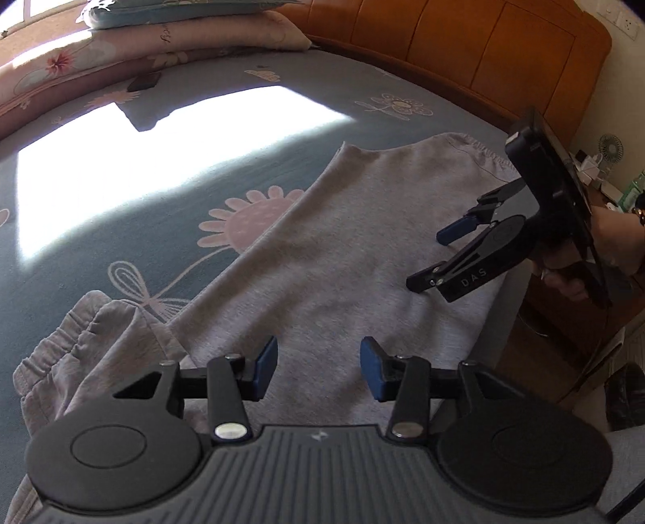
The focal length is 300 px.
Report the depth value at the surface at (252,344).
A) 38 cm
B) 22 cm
B
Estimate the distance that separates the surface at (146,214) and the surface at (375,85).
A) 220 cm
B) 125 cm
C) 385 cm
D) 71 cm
D
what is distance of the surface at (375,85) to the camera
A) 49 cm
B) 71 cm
B
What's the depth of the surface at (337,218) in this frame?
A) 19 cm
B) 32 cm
B
